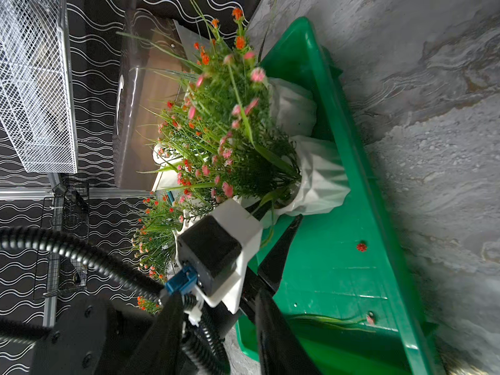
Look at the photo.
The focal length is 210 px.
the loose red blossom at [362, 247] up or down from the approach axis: Down.
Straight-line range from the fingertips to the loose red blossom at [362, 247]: 20 cm.
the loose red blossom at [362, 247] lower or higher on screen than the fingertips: Higher.
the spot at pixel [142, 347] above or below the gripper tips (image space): Below.
